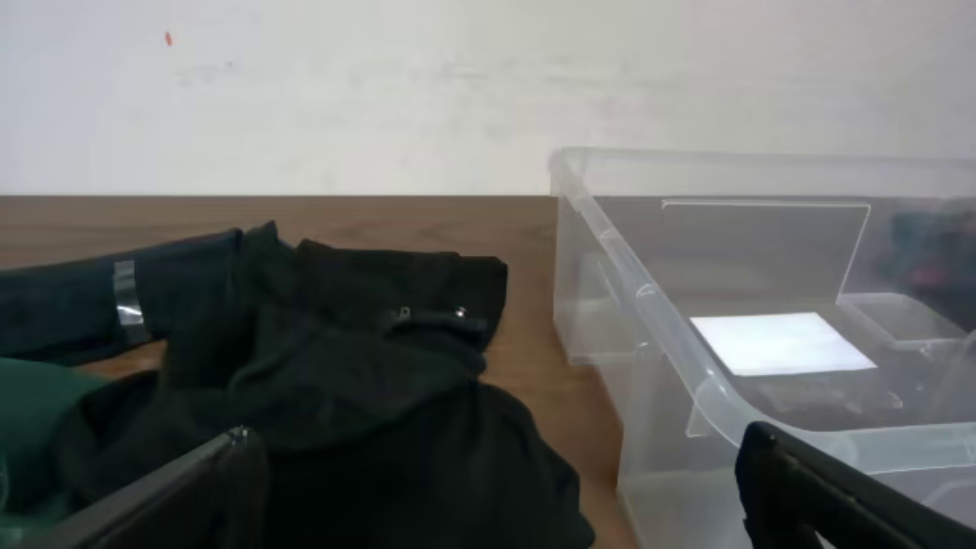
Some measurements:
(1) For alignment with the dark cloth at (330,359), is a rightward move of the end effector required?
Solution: No.
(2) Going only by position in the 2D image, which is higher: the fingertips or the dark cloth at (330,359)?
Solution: The dark cloth at (330,359).
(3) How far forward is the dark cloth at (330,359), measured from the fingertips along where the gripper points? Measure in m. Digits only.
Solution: 0.142
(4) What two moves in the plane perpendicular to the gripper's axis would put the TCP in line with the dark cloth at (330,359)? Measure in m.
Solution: left: 0.084, then down: 0.081
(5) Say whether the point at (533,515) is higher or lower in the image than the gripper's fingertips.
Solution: Lower.
